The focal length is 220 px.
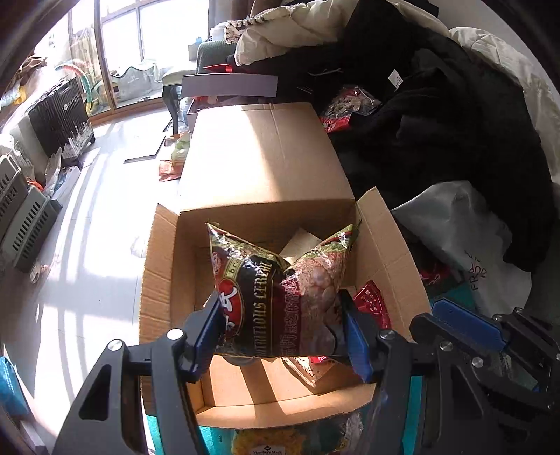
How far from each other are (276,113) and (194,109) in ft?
0.87

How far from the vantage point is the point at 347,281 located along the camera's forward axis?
0.977 feet

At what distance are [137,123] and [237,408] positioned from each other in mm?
1827

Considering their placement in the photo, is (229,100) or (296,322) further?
(229,100)

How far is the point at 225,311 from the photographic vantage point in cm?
8.7

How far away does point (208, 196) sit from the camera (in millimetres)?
252

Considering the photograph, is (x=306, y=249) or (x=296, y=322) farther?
(x=306, y=249)

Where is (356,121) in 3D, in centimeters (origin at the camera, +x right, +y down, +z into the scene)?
(11.8, -17.7, 28.2)

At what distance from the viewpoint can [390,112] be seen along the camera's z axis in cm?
22.4

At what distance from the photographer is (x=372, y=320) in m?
0.08

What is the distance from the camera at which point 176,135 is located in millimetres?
1045

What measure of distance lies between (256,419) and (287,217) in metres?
0.24

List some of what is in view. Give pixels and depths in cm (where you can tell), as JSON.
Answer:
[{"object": "sunlit floor", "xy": [88, 245]}, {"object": "cereal bag", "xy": [277, 291], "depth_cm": 8.2}, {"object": "black slatted crate", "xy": [60, 119]}, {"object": "open cardboard box", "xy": [165, 280], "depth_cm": 18.5}, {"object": "white plastic bag", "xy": [466, 245]}]

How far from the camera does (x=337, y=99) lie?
32.7cm

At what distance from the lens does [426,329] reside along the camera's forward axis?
0.09m

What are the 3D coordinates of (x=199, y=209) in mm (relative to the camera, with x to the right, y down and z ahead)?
(-97, -33, 245)

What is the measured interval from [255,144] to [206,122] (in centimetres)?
11.5

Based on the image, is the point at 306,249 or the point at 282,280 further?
the point at 306,249
